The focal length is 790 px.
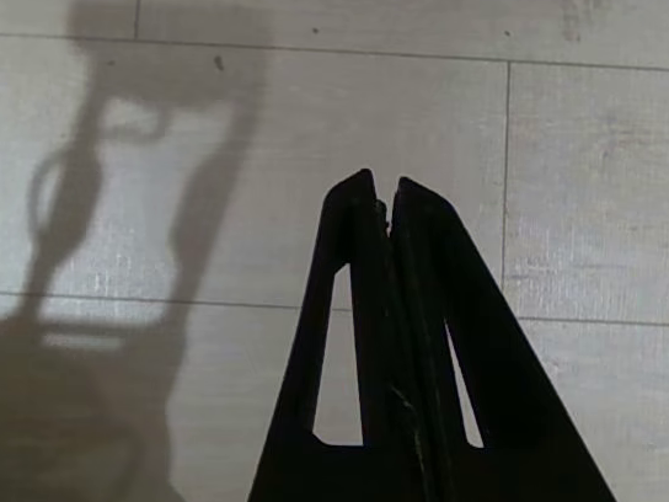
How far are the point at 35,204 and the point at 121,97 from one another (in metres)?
0.104

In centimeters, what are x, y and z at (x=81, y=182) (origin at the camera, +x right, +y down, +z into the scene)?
(-19.3, -5.2, 59.4)

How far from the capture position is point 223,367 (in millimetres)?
590

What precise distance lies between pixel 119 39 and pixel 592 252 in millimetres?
398

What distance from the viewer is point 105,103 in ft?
1.962

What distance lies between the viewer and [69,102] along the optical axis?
1.958ft

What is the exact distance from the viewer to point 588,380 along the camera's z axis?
0.600m

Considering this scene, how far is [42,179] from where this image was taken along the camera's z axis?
0.593 meters

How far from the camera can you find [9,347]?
0.585 m

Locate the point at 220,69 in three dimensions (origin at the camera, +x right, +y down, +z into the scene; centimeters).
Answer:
(-8.9, -14.0, 60.3)

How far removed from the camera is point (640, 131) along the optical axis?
2.010ft

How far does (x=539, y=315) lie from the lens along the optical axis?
602 millimetres

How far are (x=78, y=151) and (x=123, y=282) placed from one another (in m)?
0.105

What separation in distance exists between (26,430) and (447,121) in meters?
0.392

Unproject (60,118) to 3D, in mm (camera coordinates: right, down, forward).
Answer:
(-210, -101, 596)

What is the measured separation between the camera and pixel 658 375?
60.3 cm

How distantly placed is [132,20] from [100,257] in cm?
18.5

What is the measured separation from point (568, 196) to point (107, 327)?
364 millimetres
